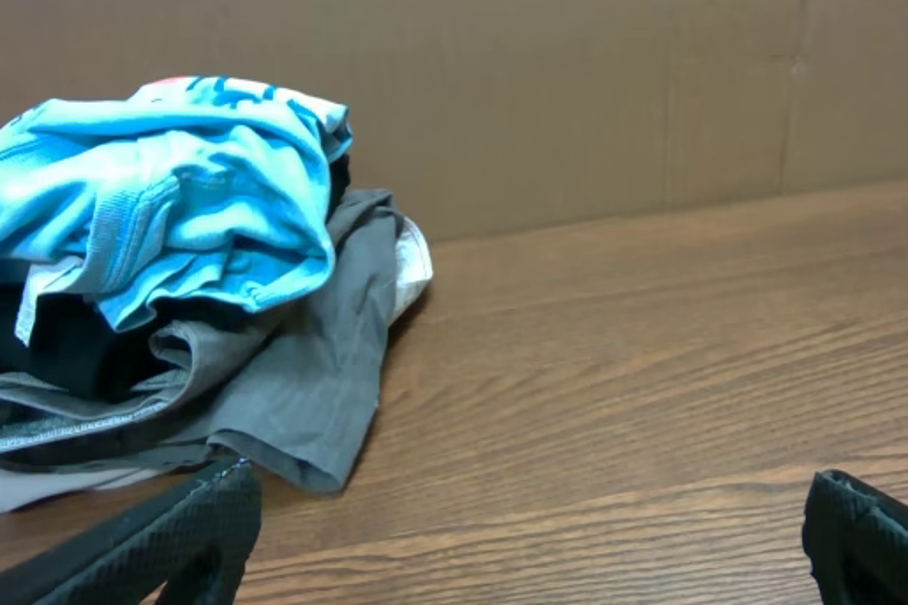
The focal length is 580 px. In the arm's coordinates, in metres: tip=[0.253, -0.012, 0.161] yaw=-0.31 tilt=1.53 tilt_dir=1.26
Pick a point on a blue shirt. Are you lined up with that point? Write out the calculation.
Blue shirt: at (164, 193)
Spot straight below the gripper: below the image
Gap right in the image: about -0.176 m
Gap up in the image: about 0.188 m
Image right, in the arm's axes = (cos(yaw), sin(yaw)) = (cos(-0.31), sin(-0.31)) = (0.952, -0.305)
Image up, in the arm's axes = (-sin(yaw), cos(yaw)) = (0.305, 0.952)
Move = gap right * image right + gap up * image up = -0.176 * (0.952, -0.305) + 0.188 * (0.305, 0.952) = (-0.110, 0.233) m
Goal = tip + move = (0.253, -0.012) + (-0.110, 0.233) = (0.143, 0.221) m
Length of the move = sqrt((-0.110)^2 + 0.233^2) = 0.258 m
Lined up (within 0.02 m)? 0.258 >= 0.02, so no
